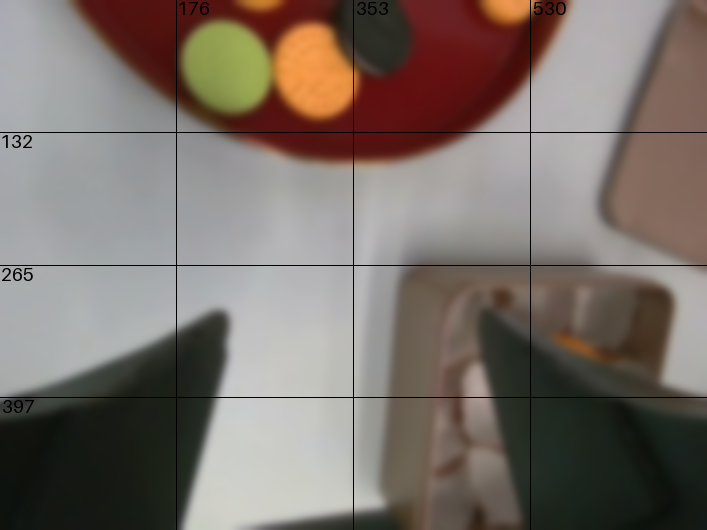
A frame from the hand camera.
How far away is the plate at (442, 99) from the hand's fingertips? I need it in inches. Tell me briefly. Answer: 6.9 inches, roughly.
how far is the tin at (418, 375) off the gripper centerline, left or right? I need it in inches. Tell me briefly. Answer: Roughly 1.5 inches right.
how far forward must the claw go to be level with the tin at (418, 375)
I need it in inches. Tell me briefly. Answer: 1.2 inches from the fingertips.
